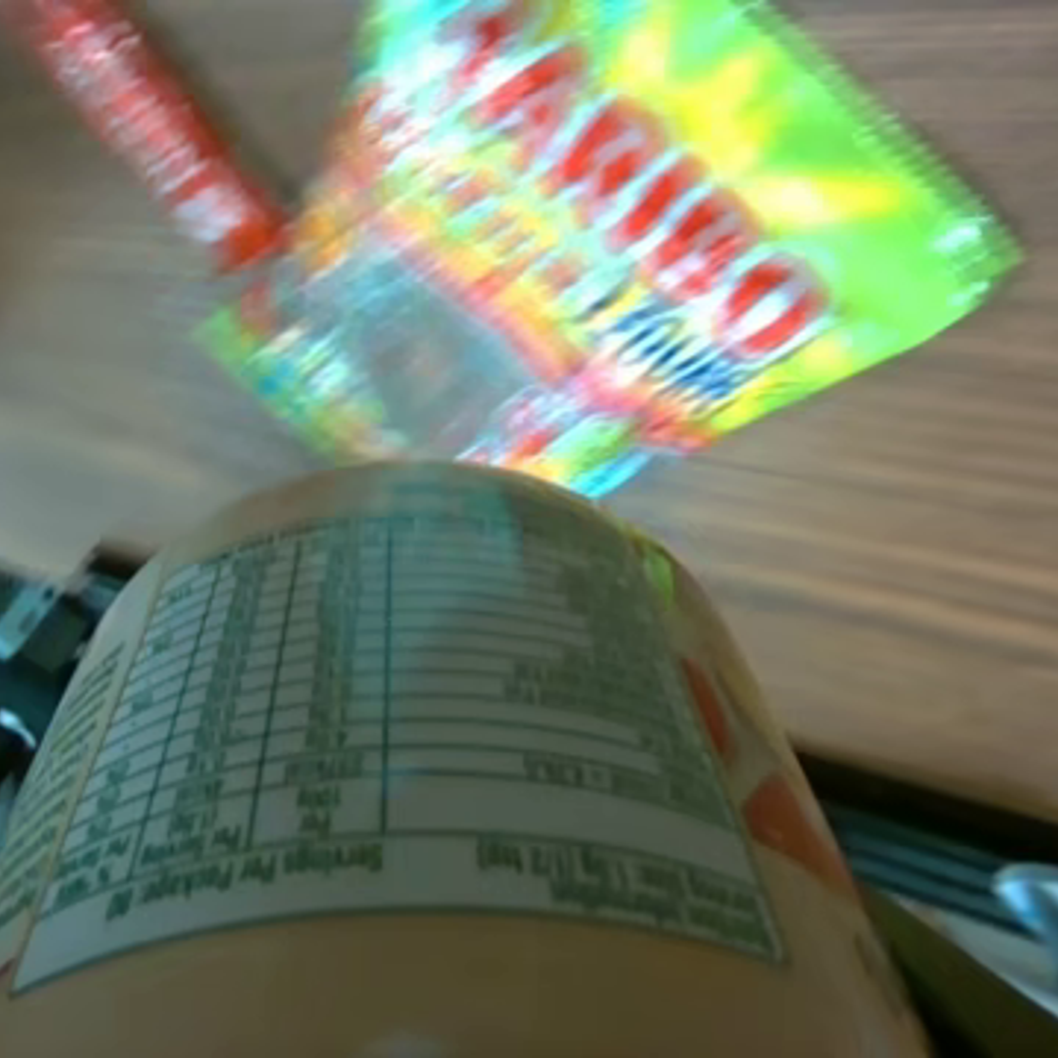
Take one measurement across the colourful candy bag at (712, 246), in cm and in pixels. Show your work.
True size: about 17.3 cm
Edges: (292, 246), (1012, 246)
Size in the image = 1012 - 292 = 720 px
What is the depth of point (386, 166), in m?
0.224
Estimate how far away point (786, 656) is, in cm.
33.1
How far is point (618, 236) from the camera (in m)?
0.210
